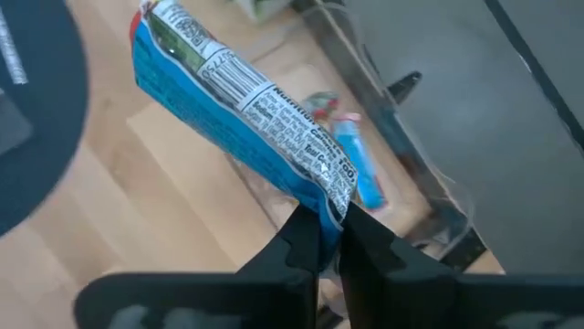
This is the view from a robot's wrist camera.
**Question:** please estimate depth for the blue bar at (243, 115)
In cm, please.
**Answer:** 9.1 cm

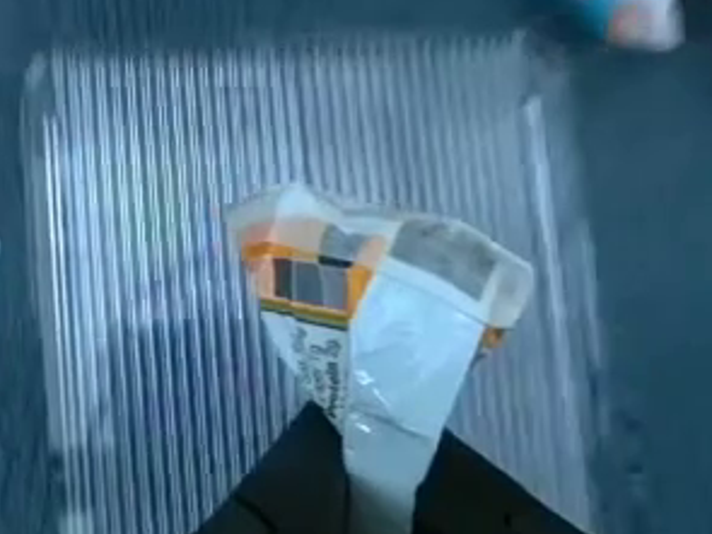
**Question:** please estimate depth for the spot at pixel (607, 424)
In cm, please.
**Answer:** 18.6 cm

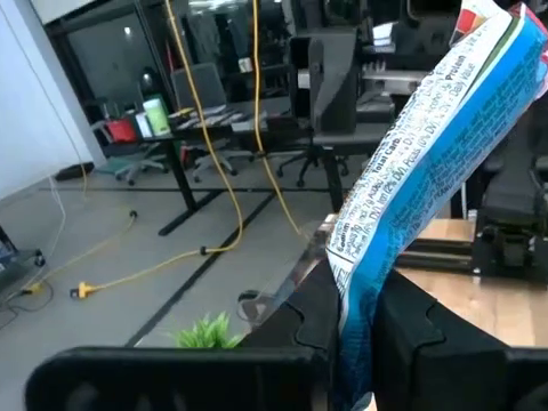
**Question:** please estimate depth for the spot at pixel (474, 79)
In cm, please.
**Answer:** 7.1 cm

